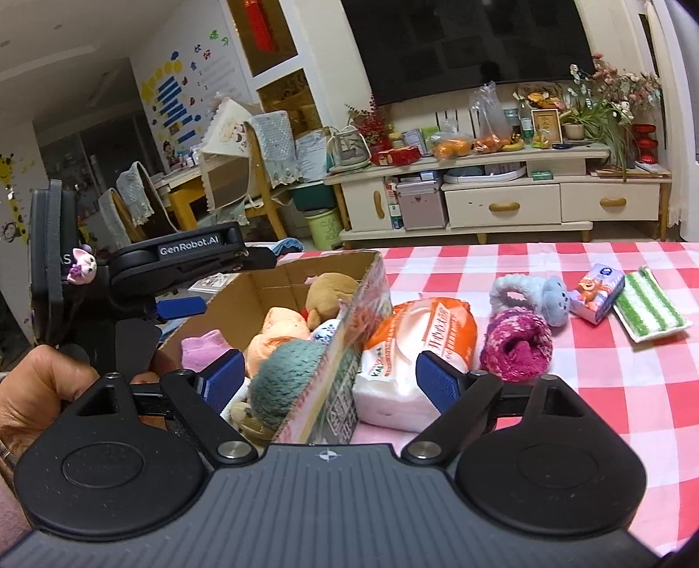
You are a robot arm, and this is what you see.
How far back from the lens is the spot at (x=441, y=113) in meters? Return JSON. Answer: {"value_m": 1.42}
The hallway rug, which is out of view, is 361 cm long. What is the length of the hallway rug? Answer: 361 cm
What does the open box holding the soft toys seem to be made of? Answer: Cardboard
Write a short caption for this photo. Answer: A hand-held gripper faces a box of soft toys on a checked tablecloth in a home.
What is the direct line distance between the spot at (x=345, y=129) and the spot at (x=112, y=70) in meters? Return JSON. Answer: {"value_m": 2.99}
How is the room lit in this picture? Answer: The room is lit with soft, fairly even light, though the far left background is darker.
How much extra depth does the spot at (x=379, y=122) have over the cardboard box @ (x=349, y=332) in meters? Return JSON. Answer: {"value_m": 1.28}
